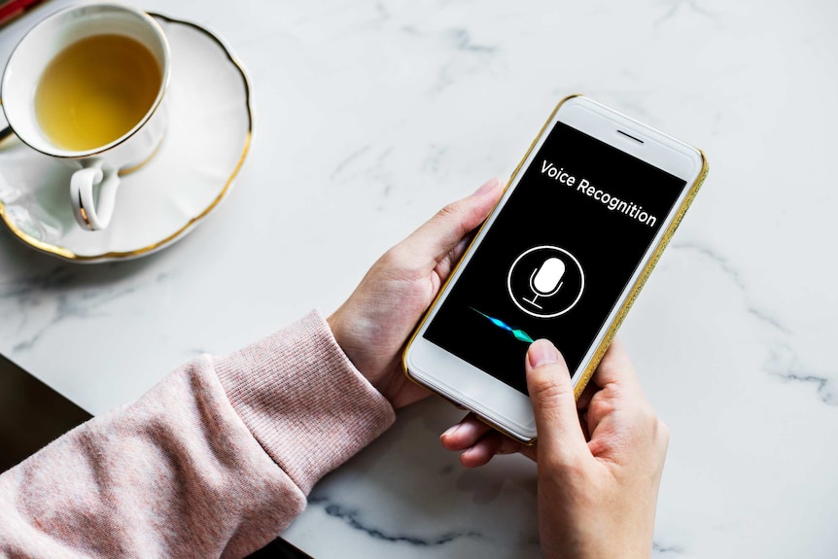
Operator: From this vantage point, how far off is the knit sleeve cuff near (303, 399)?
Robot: 49 centimeters from the camera.
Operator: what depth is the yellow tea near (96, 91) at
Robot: 52 centimeters or so.
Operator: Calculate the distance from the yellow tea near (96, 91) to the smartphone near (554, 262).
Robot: I get 23 centimeters.
